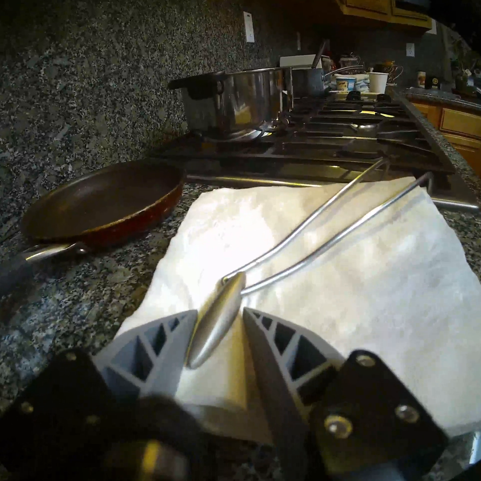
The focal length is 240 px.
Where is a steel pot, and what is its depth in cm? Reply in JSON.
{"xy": [225, 104], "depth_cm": 35.2}
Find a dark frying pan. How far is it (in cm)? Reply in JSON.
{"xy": [102, 208], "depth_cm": 31.4}
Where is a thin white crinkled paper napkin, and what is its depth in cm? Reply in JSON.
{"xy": [396, 292], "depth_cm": 10.2}
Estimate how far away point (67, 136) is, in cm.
36.7
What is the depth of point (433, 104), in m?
1.189
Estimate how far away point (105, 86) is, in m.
0.400
